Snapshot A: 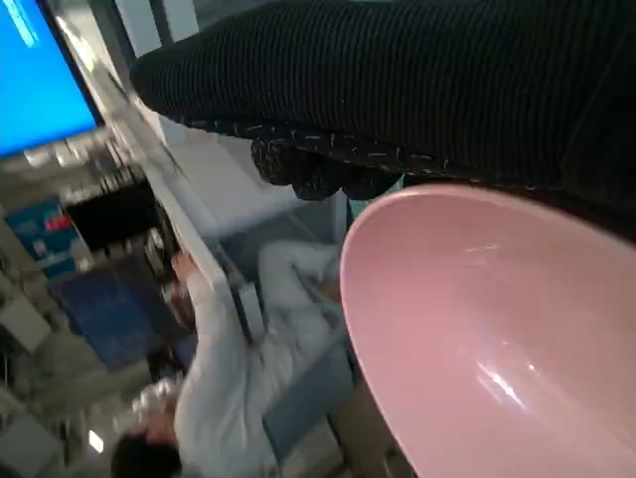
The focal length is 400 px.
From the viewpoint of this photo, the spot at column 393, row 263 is 14 cm away.
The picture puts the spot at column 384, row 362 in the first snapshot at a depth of 16 cm.
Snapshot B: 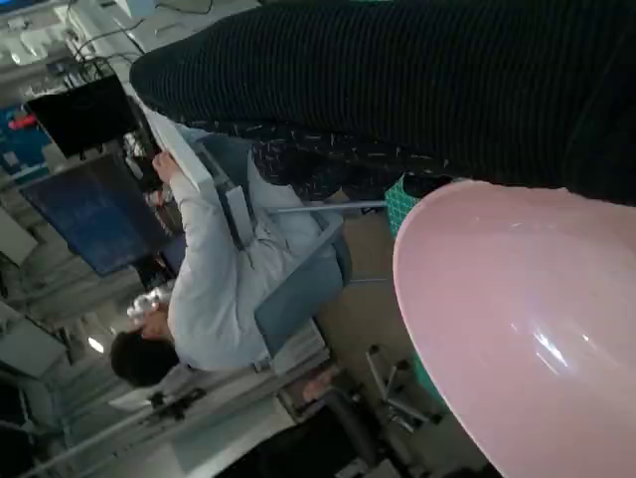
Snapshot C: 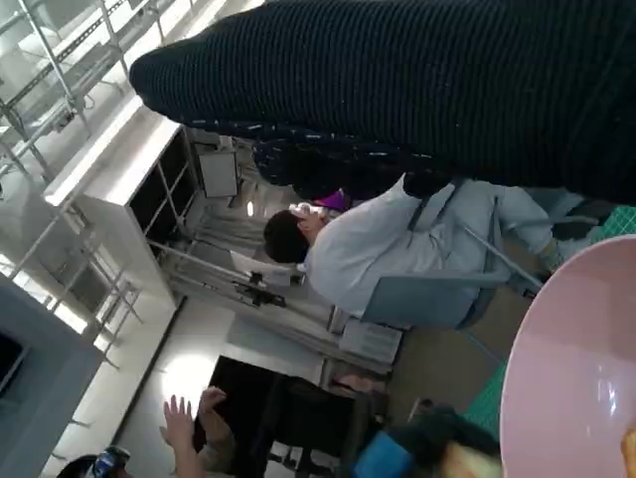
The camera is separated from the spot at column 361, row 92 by 8 cm.
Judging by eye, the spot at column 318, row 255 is 113 cm from the camera.
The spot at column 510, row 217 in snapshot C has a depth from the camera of 106 cm.
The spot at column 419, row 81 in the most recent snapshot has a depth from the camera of 8 cm.
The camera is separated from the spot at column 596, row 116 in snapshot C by 7 cm.
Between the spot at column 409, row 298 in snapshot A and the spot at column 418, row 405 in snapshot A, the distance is 5 cm.
